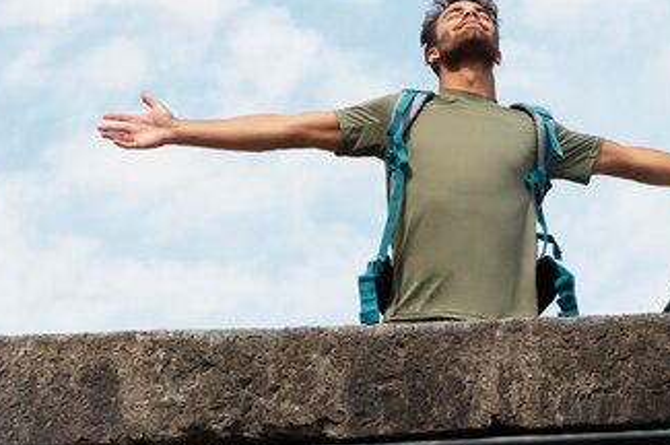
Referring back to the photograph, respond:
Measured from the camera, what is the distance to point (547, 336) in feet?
20.0

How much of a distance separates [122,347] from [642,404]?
4.10 feet

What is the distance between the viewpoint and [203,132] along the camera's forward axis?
686 centimetres

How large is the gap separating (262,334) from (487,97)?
1143 millimetres

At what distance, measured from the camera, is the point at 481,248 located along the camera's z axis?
669cm

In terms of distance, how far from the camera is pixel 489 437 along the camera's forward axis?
613cm

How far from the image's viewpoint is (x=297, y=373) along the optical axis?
6.25m

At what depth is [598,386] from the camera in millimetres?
6055

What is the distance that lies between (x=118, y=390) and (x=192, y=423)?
0.21 metres

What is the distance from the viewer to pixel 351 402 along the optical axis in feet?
20.4

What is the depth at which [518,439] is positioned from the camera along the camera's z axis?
609 cm

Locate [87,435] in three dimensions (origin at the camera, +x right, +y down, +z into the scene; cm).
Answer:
(-58, 50, 635)

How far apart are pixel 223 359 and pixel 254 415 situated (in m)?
0.15

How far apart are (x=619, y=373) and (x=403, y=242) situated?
902mm

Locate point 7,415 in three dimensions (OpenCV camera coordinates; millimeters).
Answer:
(-782, 460, 6425)

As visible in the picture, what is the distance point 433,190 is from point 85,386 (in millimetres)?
1031

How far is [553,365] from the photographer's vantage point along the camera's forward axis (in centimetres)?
609

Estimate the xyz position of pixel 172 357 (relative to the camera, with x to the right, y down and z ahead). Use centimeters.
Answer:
(-38, 32, 632)
